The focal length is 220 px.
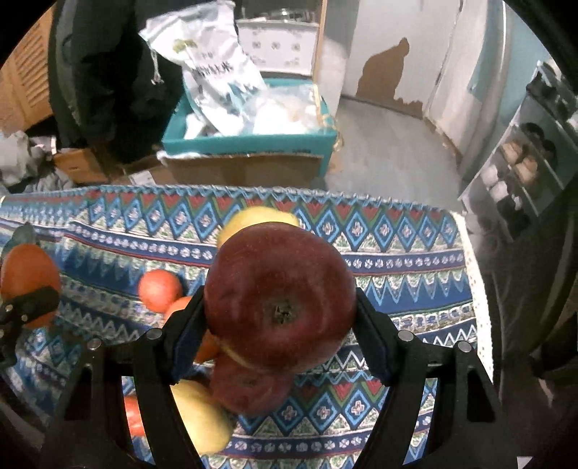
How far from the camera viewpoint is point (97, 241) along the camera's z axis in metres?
0.225

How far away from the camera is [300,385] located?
18.1 cm

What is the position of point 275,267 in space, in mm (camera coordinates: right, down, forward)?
(-1, 11, 75)

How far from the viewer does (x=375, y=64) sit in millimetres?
1032

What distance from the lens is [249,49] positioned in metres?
0.453

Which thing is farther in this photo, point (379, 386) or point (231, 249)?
point (379, 386)

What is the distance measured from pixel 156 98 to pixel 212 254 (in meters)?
0.465

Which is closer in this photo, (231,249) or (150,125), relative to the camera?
(231,249)

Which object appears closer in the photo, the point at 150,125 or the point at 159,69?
the point at 159,69

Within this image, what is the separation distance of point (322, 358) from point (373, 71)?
5.297 ft

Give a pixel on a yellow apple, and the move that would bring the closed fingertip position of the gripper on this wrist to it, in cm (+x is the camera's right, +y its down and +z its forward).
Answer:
[202, 415], offset (-5.9, 10.0, -1.1)

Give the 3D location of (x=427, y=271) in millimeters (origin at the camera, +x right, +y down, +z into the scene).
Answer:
(189, 49, 237)

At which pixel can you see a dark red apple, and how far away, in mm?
[280, 299], 74 mm

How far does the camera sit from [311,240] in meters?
0.085

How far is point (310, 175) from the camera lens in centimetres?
48.7

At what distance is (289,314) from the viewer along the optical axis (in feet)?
0.242

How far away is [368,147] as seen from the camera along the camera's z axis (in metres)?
0.996

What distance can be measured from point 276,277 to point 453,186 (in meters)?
1.290

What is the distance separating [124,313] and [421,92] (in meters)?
1.877
